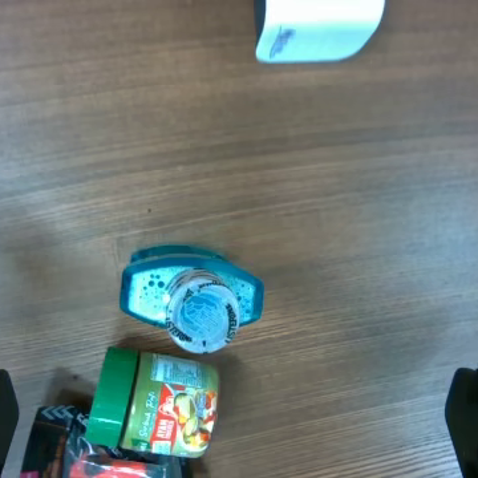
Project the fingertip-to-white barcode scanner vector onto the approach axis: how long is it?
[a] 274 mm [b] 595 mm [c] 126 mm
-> [a]
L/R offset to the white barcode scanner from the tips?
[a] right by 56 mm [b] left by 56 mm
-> [a]
